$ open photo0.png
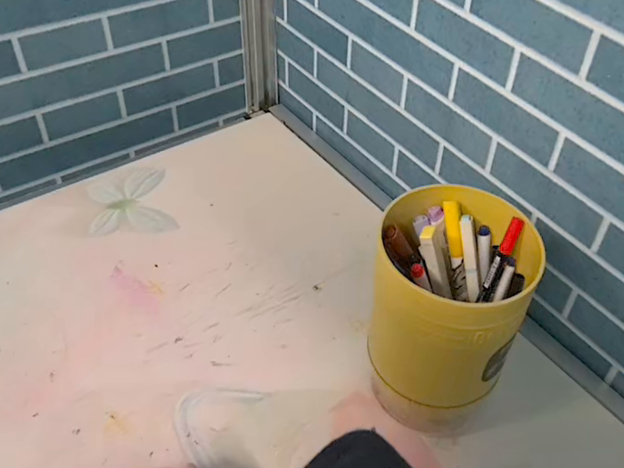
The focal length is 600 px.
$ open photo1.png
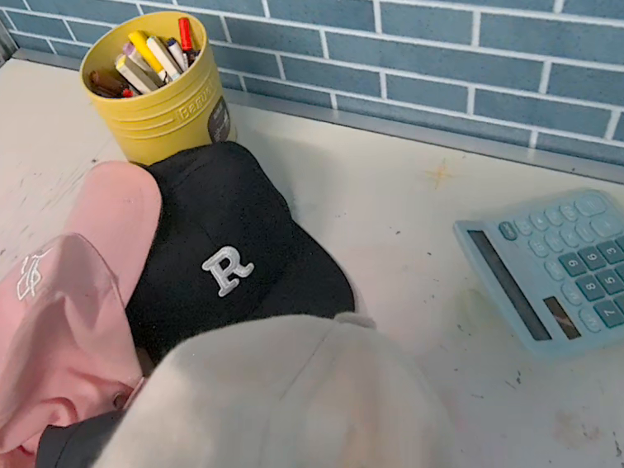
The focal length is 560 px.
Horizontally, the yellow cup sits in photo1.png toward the left.
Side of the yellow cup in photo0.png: right.
